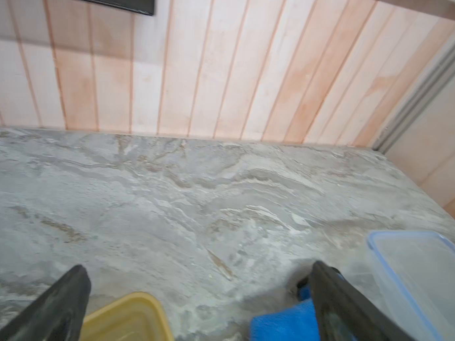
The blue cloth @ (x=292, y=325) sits 8.5 in from the gripper's fingertips.
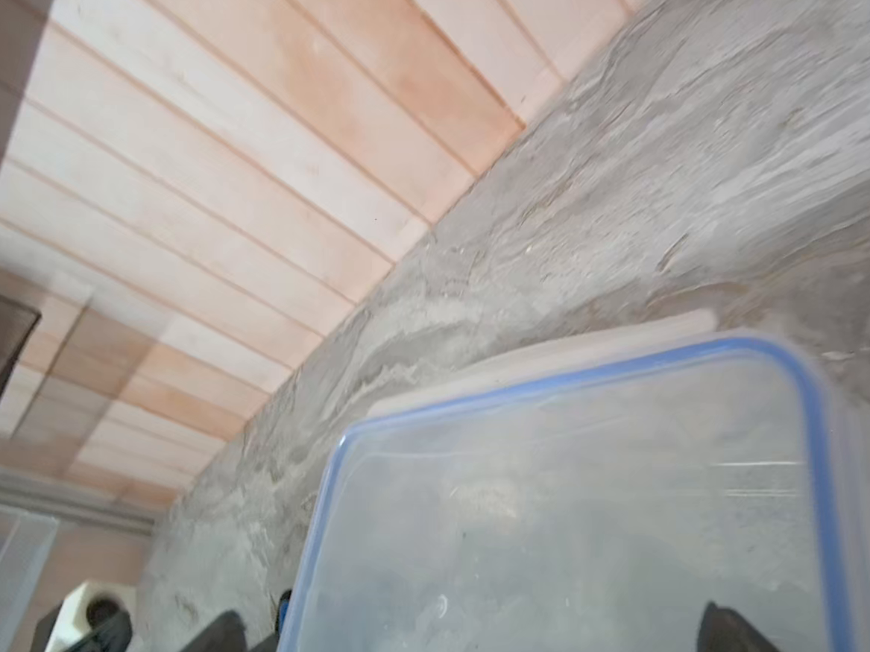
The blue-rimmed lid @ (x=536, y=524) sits 7.4 in from the gripper's fingertips.
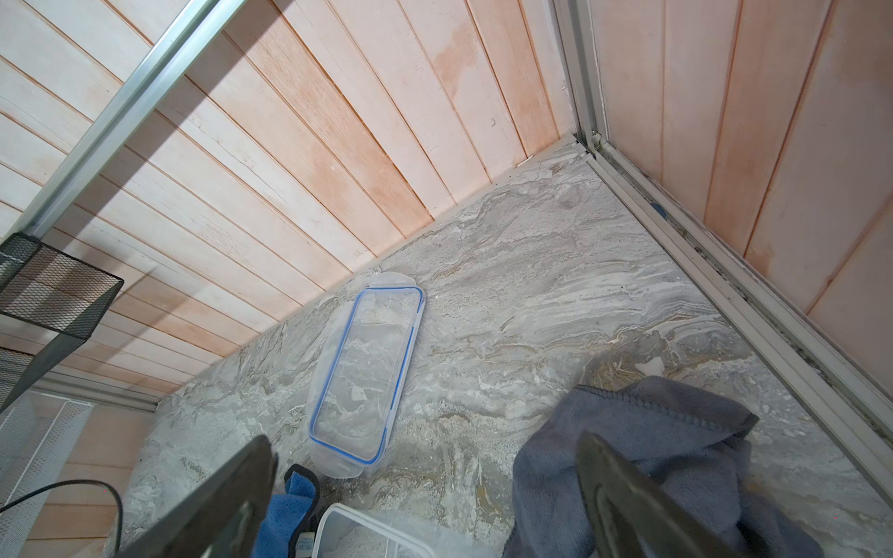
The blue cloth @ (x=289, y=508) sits 15.1 in from the gripper's fingertips.
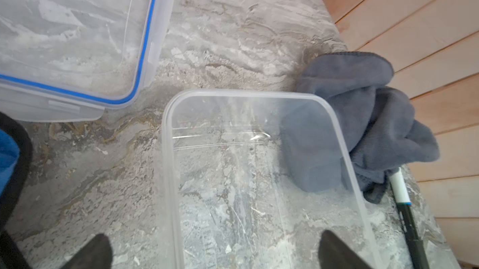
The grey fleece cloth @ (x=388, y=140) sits 8.8 in from the gripper's fingertips.
